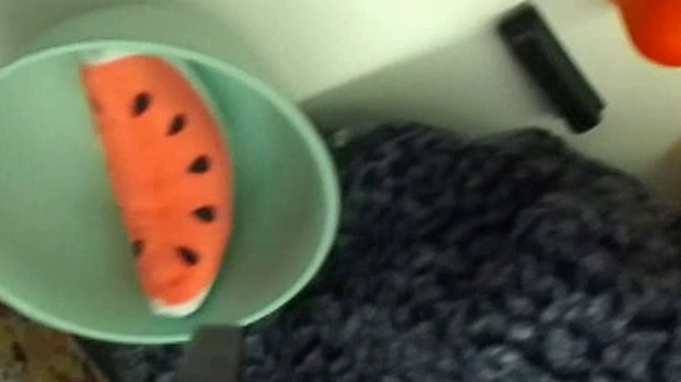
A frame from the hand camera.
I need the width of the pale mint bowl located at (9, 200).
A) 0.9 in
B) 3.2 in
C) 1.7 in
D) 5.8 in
D) 5.8 in
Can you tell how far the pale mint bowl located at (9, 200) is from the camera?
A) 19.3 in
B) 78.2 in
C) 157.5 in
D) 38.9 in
A) 19.3 in
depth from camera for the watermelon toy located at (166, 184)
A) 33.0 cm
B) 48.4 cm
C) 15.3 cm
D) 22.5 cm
B) 48.4 cm
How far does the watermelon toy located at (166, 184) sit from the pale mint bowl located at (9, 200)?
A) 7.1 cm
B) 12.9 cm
A) 7.1 cm
